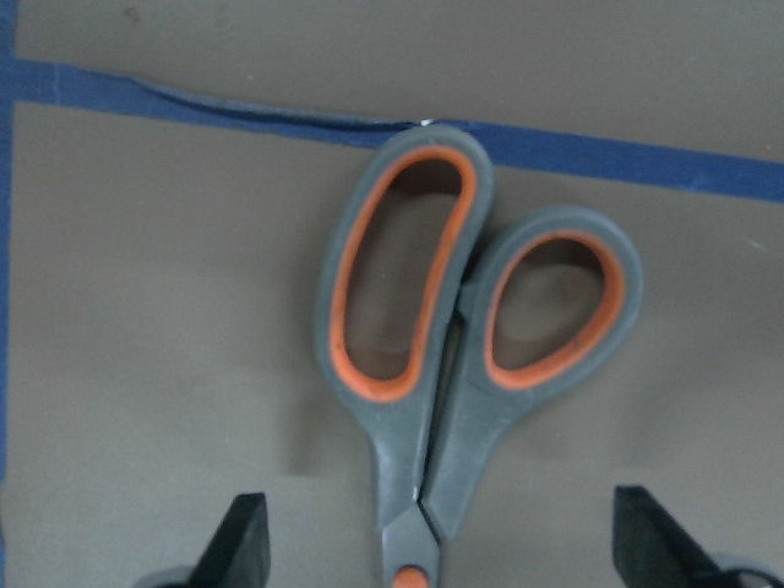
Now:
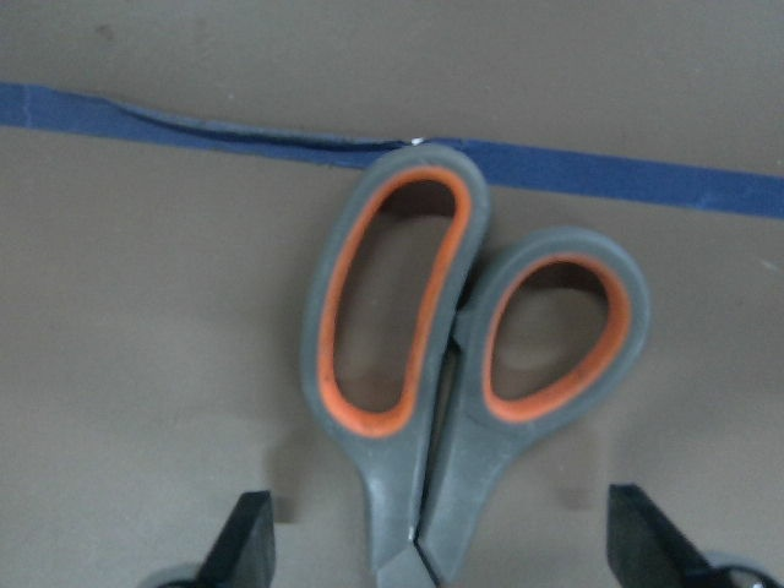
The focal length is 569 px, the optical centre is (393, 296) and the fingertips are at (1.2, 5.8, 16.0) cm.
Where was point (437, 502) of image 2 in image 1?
[441, 463]
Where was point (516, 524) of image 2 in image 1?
[514, 486]
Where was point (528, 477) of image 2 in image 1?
[526, 442]
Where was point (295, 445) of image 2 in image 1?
[307, 408]
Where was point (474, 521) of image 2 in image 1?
[475, 481]
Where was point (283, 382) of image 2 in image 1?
[297, 347]
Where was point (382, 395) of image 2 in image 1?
[390, 363]
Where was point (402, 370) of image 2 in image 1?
[409, 339]
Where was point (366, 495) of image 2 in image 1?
[374, 457]
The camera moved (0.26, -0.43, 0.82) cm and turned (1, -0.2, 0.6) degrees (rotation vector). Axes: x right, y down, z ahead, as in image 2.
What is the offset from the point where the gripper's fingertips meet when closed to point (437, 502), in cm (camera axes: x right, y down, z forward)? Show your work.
Same point in image 1: (441, 463)
Lens distortion: small
With the camera's turn undone = (441, 463) rotated by (-1, 0.2, -0.6) degrees = (445, 473)
Shift in y = 473 - 502 = -29 px
Pixels from centre = 473 - 296 = 177 px
Depth = (focal length * move down - pixels from centre * move ahead) / shift = (569 * (-0.43) - 177 * 0.82) / (-29) = (-244.67 - 145.14) / (-29) = -389.81 / (-29) = 13.4 cm
Right of the camera = (x - centre x) * depth / focal length = (437 - 393) * 13.4 / 569 = 1.0 cm
Down from the camera = (y - centre y) * depth / focal length = (502 - 296) * 13.4 / 569 = 4.9 cm
From the fingertips = (right, down, depth) - fingertips = (1.0, 4.9, 13.4) - (1.2, 5.8, 16.0) = (-0.2, -0.9, -2.6) cm
Between the fingers? maybe
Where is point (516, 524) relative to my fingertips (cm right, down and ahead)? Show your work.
Same point in image 1: (514, 486)
Lens distortion: small
With the camera's turn undone = (514, 486) rotated by (-1, 0.2, -0.6) degrees = (519, 496)
Shift in y = 496 - 524 = -28 px
Pixels from centre = 496 - 296 = 200 px
Depth = (focal length * move down - pixels from centre * move ahead) / shift = (569 * (-0.43) - 200 * 0.82) / (-28) = (-244.67 - 164) / (-28) = -408.67 / (-28) = 14.6 cm
Right of the camera = (x - centre x) * depth / focal length = (516 - 393) * 14.6 / 569 = 3.2 cm
Down from the camera = (y - centre y) * depth / focal length = (524 - 296) * 14.6 / 569 = 5.9 cm
From the fingertips = (right, down, depth) - fingertips = (3.2, 5.9, 14.6) - (1.2, 5.8, 16.0) = (2.0, 0.1, -1.4) cm
Between the fingers? yes
